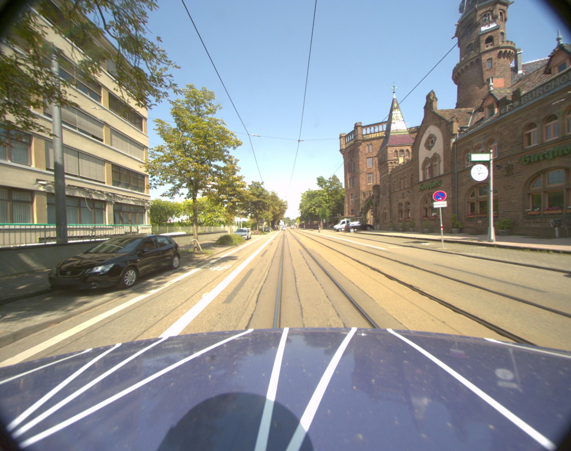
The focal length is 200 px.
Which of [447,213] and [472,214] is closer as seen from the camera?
[472,214]

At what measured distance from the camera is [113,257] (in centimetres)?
572

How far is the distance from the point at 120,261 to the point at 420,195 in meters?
25.0

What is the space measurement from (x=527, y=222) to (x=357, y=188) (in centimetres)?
3376

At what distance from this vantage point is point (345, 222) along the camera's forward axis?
130ft

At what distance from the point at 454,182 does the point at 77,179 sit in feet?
107

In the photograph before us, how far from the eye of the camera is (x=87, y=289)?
4.70 metres

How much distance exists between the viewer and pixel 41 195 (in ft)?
49.3

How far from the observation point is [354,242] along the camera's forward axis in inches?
707

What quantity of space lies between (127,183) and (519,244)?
34.0 metres

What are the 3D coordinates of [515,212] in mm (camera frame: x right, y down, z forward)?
(14708, -985, 12863)

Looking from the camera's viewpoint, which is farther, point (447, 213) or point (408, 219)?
point (408, 219)

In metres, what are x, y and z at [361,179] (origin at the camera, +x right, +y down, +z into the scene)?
(16.36, -10.48, 43.96)

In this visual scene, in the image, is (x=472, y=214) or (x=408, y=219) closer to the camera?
(x=472, y=214)

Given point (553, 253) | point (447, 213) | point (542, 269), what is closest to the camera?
point (542, 269)

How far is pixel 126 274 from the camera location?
5.49 m

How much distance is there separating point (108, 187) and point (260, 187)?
77.5 feet

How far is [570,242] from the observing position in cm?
1006

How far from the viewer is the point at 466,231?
53.6ft

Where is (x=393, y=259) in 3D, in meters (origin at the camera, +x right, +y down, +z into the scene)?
(4.90, 1.45, 9.23)

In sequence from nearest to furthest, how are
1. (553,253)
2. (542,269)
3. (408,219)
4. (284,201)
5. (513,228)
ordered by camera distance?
1. (542,269)
2. (553,253)
3. (513,228)
4. (408,219)
5. (284,201)

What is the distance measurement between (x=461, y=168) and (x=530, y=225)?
6617 millimetres

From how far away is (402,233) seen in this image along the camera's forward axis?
2297 centimetres
